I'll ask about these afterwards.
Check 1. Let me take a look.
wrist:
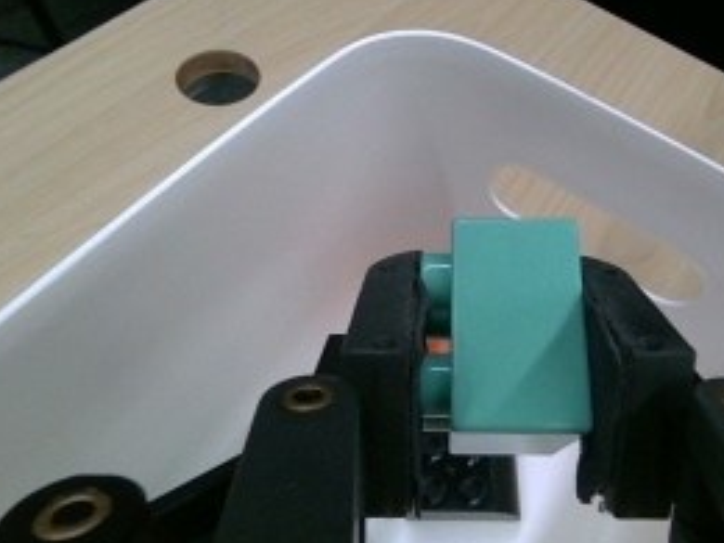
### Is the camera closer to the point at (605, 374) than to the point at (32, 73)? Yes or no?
Yes

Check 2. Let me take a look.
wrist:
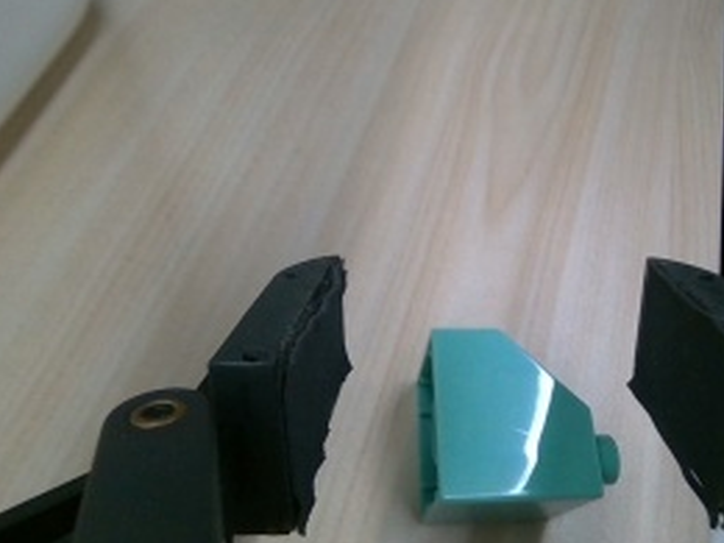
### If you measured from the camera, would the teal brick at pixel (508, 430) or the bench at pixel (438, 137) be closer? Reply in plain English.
Between the bench at pixel (438, 137) and the teal brick at pixel (508, 430), the nearer to the camera turns out to be the teal brick.

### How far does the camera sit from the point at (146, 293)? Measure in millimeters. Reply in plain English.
The estimated depth of the point at (146, 293) from the camera is 153mm.

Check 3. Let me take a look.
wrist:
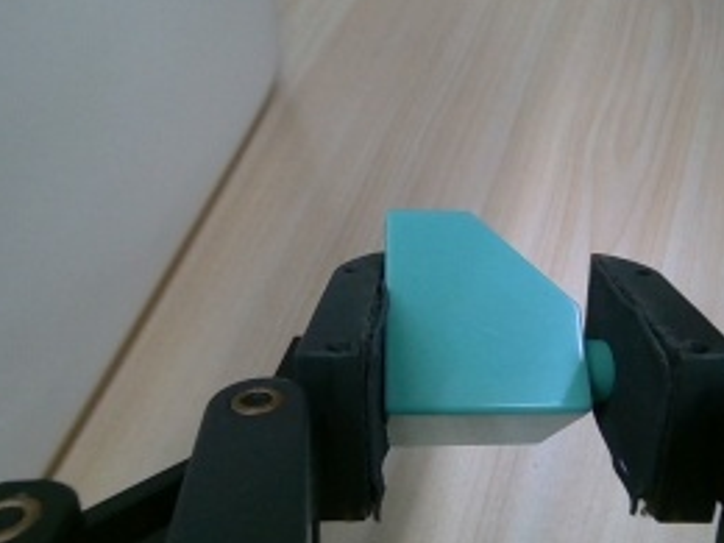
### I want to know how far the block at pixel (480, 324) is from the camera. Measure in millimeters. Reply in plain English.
By my estimate, the block at pixel (480, 324) is 93mm from the camera.

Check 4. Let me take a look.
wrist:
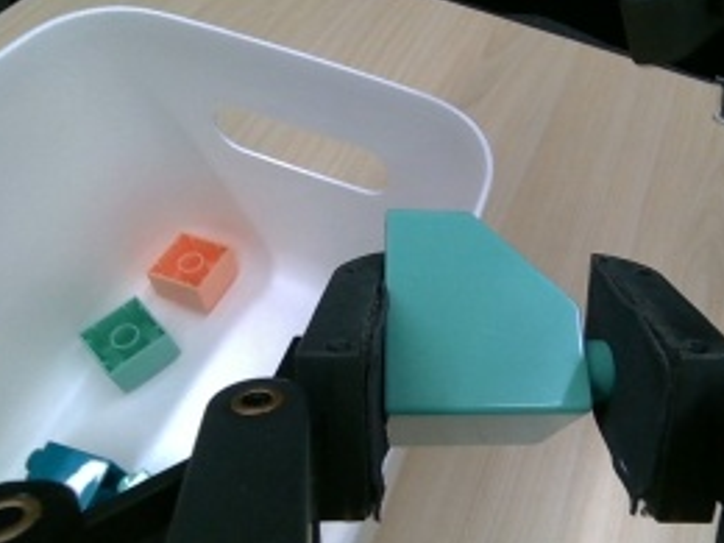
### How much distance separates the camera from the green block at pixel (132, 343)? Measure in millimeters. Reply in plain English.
Measured from the camera, the green block at pixel (132, 343) is 301mm away.

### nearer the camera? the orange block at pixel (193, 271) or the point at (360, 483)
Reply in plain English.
From the camera's viewpoint, the closer of the orange block at pixel (193, 271) and the point at (360, 483) is the point at (360, 483).

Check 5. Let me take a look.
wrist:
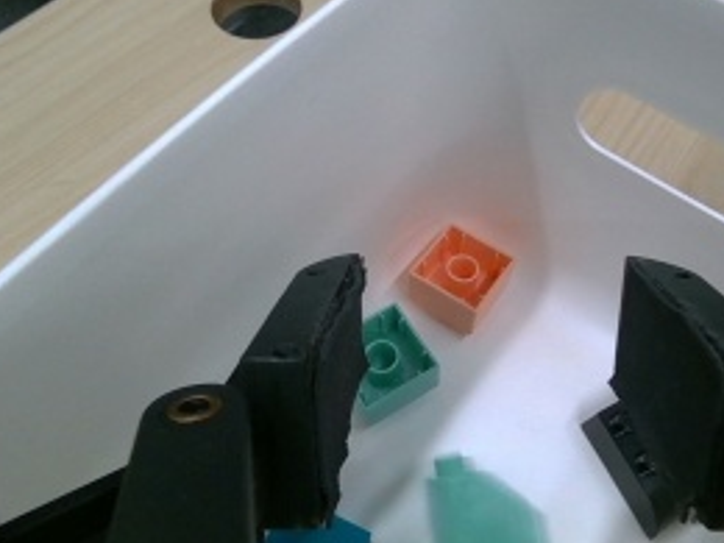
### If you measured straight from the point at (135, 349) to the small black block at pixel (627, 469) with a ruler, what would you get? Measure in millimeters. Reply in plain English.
Measured point to point, the point at (135, 349) and the small black block at pixel (627, 469) are 167mm apart.

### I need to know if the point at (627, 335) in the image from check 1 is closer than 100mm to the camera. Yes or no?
Yes

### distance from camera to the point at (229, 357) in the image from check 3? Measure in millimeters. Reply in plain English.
By my estimate, the point at (229, 357) in the image from check 3 is 184mm from the camera.

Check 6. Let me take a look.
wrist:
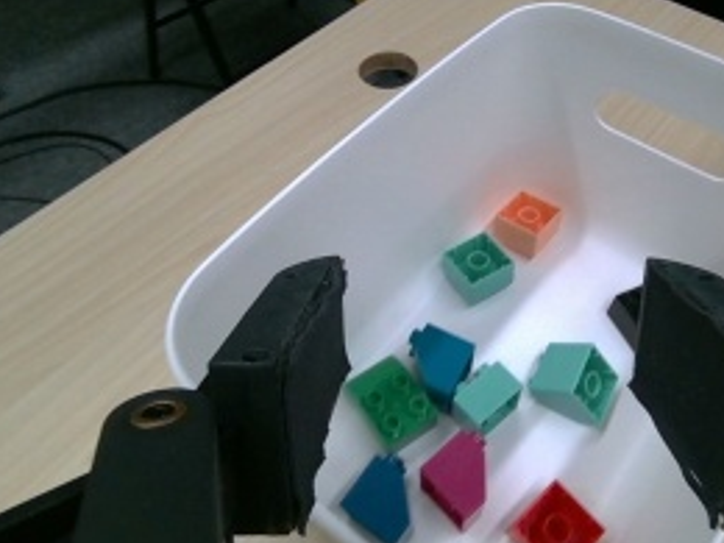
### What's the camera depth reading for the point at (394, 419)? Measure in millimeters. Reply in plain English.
The point at (394, 419) lies at roughly 309mm from the camera.

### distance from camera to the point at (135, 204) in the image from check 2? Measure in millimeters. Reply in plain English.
Seen from the camera, the point at (135, 204) in the image from check 2 lies at a depth of 164mm.

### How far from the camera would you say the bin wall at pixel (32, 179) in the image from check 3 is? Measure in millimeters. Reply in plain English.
The camera is separated from the bin wall at pixel (32, 179) in the image from check 3 by 117mm.

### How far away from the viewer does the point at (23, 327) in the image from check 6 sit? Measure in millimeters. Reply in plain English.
The estimated depth of the point at (23, 327) in the image from check 6 from the camera is 392mm.

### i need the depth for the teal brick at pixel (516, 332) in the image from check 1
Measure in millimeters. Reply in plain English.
The teal brick at pixel (516, 332) in the image from check 1 has a depth from the camera of 92mm.

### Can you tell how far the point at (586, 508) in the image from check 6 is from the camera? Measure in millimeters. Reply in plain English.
The point at (586, 508) in the image from check 6 sits 290mm from the camera.

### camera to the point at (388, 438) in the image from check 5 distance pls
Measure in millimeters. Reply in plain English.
The distance between the lens and the point at (388, 438) in the image from check 5 is 231mm.

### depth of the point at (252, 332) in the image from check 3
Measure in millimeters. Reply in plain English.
Seen from the camera, the point at (252, 332) in the image from check 3 lies at a depth of 187mm.

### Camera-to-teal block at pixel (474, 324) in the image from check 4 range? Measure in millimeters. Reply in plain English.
The scene depth at the teal block at pixel (474, 324) in the image from check 4 is 92mm.

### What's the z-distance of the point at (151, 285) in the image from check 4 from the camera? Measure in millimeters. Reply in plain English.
From the lens, the point at (151, 285) in the image from check 4 is about 338mm away.

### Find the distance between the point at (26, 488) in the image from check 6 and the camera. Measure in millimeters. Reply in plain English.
The point at (26, 488) in the image from check 6 sits 334mm from the camera.

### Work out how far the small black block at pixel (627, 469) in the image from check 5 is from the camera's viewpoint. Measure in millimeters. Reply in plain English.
From the lens, the small black block at pixel (627, 469) in the image from check 5 is about 205mm away.

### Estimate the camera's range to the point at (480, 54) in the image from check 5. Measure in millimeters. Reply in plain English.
In camera coordinates, the point at (480, 54) in the image from check 5 has a depth of 180mm.

